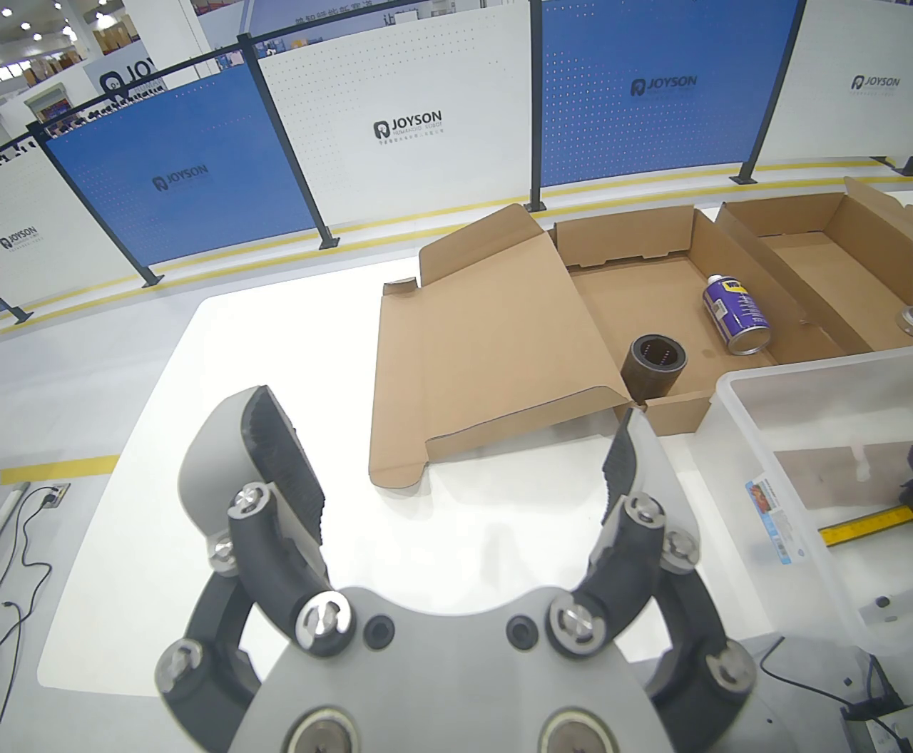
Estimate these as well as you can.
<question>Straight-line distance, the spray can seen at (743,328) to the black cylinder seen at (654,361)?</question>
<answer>Approximately 5.0 inches.</answer>
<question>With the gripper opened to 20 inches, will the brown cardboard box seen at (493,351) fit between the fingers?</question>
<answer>yes</answer>
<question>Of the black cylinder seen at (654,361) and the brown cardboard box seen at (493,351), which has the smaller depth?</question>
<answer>The closer one is the black cylinder.</answer>
